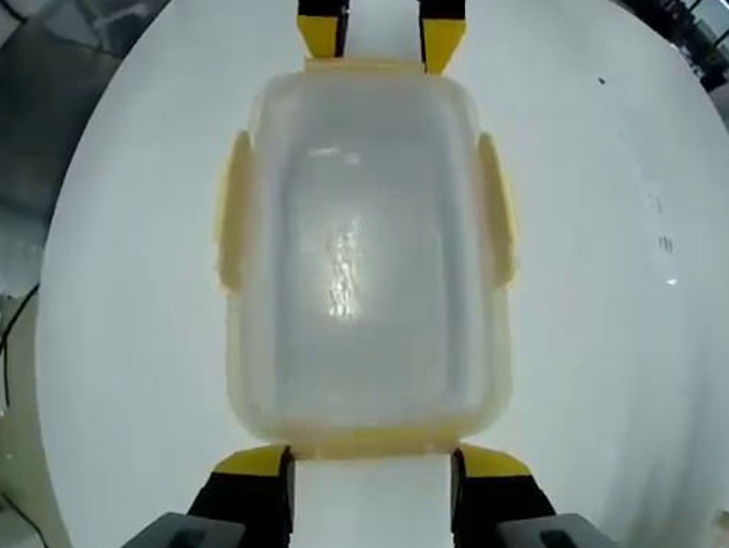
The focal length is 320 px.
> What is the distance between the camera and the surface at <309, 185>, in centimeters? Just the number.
19.7
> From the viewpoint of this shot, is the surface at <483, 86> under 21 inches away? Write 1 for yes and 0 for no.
1
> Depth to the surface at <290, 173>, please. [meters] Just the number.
0.198
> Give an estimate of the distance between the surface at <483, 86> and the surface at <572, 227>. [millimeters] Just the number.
140
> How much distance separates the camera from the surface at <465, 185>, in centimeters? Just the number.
19.7
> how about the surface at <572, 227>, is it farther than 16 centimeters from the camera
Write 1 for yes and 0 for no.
1
